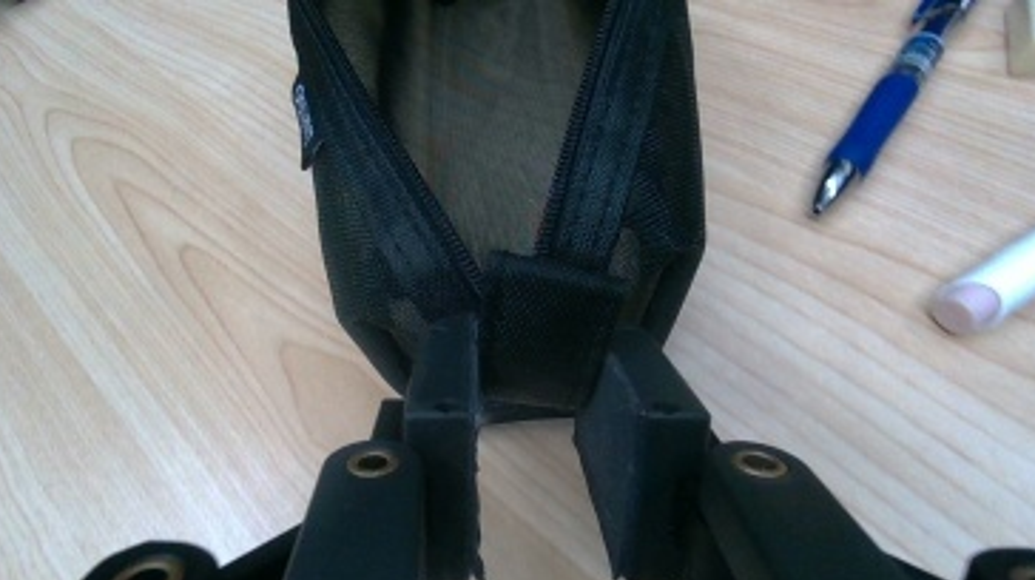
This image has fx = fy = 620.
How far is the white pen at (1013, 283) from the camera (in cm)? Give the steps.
True size ≈ 1.3 cm
Opposite edges: (995, 253), (1025, 302)
Apparent size = sqrt((1025 - 995)^2 + (302 - 253)^2) = 57 px
Depth = focal length * true size / apparent size = 620 * 1.3 / 57 = 14.1 cm
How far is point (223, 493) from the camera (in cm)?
16.0
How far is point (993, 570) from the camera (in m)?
0.057
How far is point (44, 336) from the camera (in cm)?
19.6
